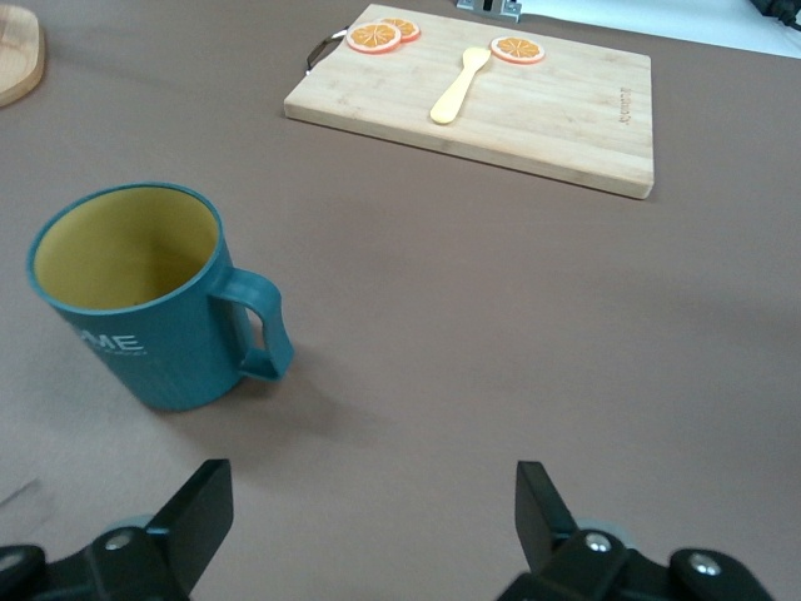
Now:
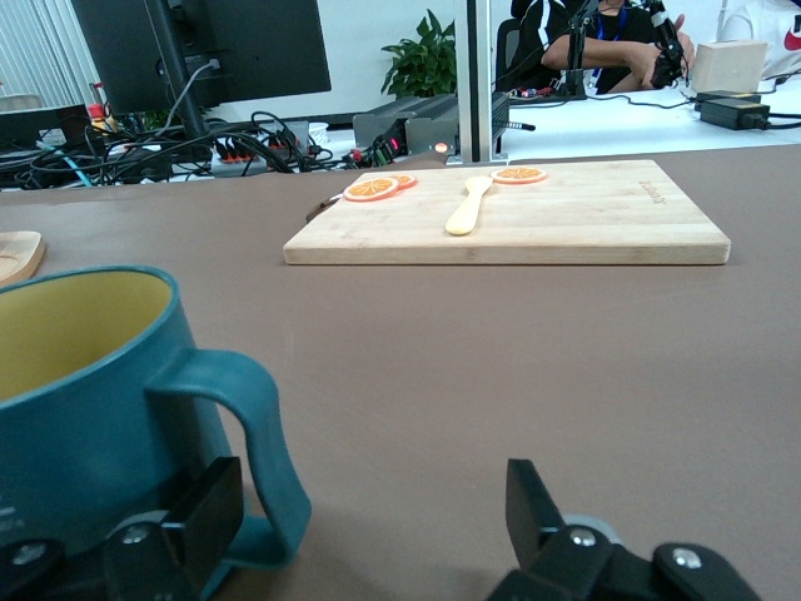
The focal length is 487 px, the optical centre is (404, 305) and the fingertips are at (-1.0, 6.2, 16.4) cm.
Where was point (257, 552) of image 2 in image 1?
[259, 370]
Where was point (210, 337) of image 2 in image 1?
[216, 188]
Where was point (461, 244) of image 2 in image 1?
[439, 135]
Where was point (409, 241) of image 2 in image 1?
[397, 120]
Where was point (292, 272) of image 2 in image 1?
[289, 127]
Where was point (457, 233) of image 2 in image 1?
[439, 122]
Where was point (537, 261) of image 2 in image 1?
[498, 163]
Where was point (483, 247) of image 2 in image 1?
[457, 142]
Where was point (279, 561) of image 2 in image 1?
[273, 377]
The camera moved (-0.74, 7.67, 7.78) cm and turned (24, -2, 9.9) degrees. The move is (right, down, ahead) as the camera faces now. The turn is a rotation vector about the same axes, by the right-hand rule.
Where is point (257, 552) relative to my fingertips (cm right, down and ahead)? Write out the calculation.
Same point in image 1: (259, 370)
Lens distortion: small
Without the rotation = (259, 370) rotated by (-24, 2, -9.9) degrees = (289, 630)
Parallax in y = 630 - 552 = 78 px
Pixels from centre = 630 - 305 = 325 px
Depth = (focal length * move down - pixels from centre * move ahead) / parallax = (487 * 7.67 - 325 * 7.78) / 78 = (3735.29 - 2528.5) / 78 = 1206.79 / 78 = 15.5 cm
Right of the camera = (x - centre x) * depth / focal length = (257 - 404) * 15.5 / 487 = -4.7 cm
Down from the camera = (y - centre y) * depth / focal length = (552 - 305) * 15.5 / 487 = 7.9 cm
Offset = (right, down, depth) - fingertips = (-4.7, 7.9, 15.5) - (-1.0, 6.2, 16.4) = (-3.7, 1.7, -0.9) cm
If I closed now, would that point be between the fingertips? maybe
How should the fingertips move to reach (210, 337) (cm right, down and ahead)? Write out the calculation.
Same point in image 1: (216, 188)
Lens distortion: small
Without the rotation = (216, 188) rotated by (-24, 2, -9.9) degrees = (236, 427)
Parallax in y = 427 - 337 = 90 px
Pixels from centre = 427 - 305 = 122 px
Depth = (focal length * move down - pixels from centre * move ahead) / parallax = (487 * 7.67 - 122 * 7.78) / 90 = (3735.29 - 949.16) / 90 = 2786.13 / 90 = 31.0 cm
Right of the camera = (x - centre x) * depth / focal length = (210 - 404) * 31.0 / 487 = -12.3 cm
Down from the camera = (y - centre y) * depth / focal length = (337 - 305) * 31.0 / 487 = 2.0 cm
Offset = (right, down, depth) - fingertips = (-12.3, 2.0, 31.0) - (-1.0, 6.2, 16.4) = (-11.3, -4.2, 14.6) cm
If I closed now, would that point be between the fingertips? no
